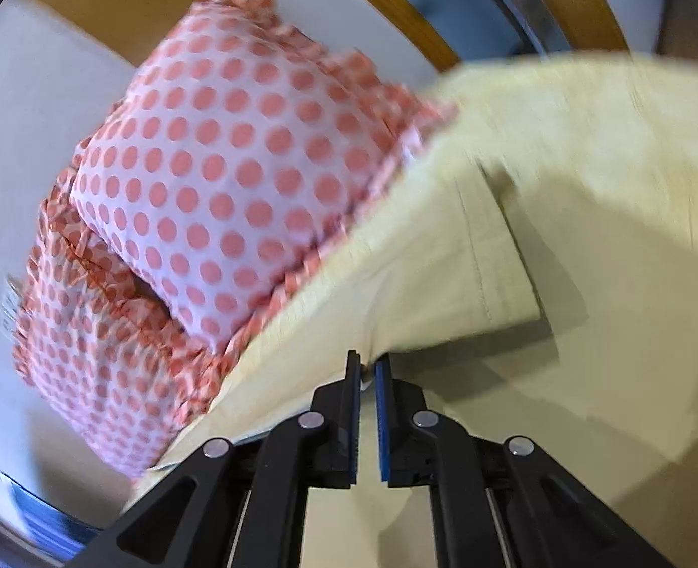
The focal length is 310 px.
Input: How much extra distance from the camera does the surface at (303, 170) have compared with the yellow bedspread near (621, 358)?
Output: 18.1 centimetres.
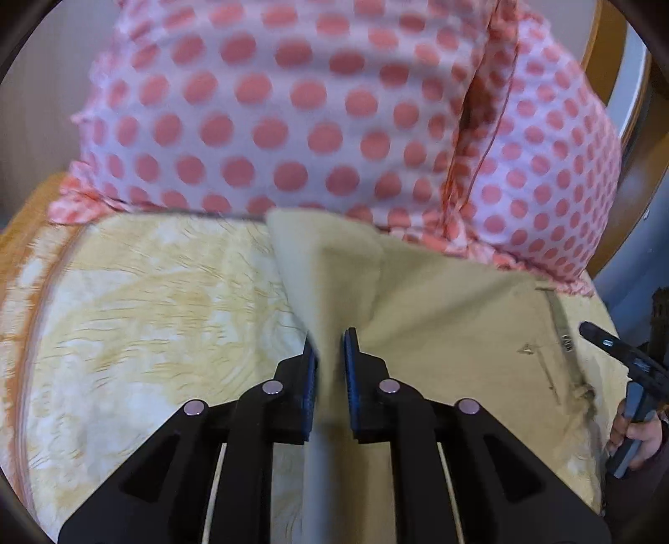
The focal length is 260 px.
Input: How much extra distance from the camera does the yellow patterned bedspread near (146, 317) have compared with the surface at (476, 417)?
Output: 8.2 centimetres.
